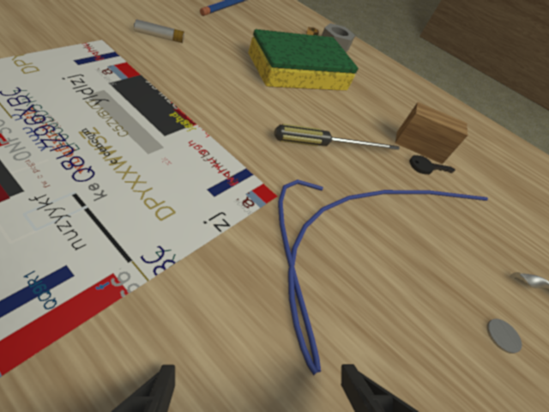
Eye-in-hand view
**Question:** What is the direct line distance between the spot at [527, 380] and the block seen at [431, 133] (m)?
**Answer:** 0.185 m.

**Question:** Distance from the spot at [303, 366] to the screwdriver seen at [318, 137] (m)?
**Answer:** 0.168 m.

**Question:** Checking: how far is the coin seen at [503, 336] from the sponge seen at [301, 61] (m)?
**Answer:** 0.250 m.

**Question:** From where this photo was taken, how far away is the coin seen at [503, 336] (m)?
**Answer:** 0.227 m.

**Question:** Which is further off, the sponge seen at [301, 61] or the spot at [243, 24]?
**Answer:** The spot at [243, 24].

**Question:** Checking: how far is the spot at [319, 209] from the key seen at [427, 166] (m)?
**Answer:** 0.123 m.

**Question:** Distance of the key seen at [427, 166] from the lens (m)?
**Answer:** 0.316 m.

**Question:** Say the depth of the screwdriver seen at [318, 137]. (Unit: m)
**Answer:** 0.286 m.

